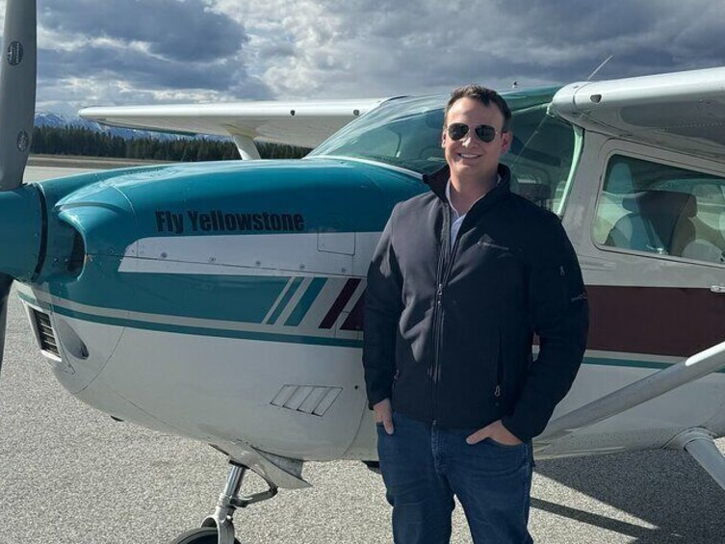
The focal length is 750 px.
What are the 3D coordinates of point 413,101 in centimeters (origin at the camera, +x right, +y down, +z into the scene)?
(25, -84, 369)

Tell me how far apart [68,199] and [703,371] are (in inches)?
92.7

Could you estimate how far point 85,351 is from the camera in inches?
95.9

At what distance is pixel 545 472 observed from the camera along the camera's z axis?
506cm

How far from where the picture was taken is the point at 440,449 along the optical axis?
2.35 metres

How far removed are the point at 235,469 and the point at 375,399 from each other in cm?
93

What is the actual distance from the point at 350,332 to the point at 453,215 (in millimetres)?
610

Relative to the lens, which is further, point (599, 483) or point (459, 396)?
point (599, 483)

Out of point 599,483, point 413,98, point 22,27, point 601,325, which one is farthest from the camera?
point 599,483

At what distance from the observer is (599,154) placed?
126 inches

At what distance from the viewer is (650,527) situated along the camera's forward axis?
13.9ft

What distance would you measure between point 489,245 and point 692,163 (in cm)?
177

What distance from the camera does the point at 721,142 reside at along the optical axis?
340 centimetres

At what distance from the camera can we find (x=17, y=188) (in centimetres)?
245

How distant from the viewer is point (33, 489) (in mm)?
4207

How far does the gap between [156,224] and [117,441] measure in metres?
3.11

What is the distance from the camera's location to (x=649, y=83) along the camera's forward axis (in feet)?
9.66

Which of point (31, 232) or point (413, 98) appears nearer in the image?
point (31, 232)

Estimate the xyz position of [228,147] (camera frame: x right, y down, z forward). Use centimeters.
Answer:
(-891, -827, 4995)

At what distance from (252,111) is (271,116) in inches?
10.3

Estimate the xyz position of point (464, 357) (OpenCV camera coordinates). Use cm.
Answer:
(31, 26, 224)

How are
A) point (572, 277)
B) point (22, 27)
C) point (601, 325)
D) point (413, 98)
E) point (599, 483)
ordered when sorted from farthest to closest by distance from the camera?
point (599, 483) → point (413, 98) → point (601, 325) → point (22, 27) → point (572, 277)

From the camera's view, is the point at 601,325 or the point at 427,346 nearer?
the point at 427,346
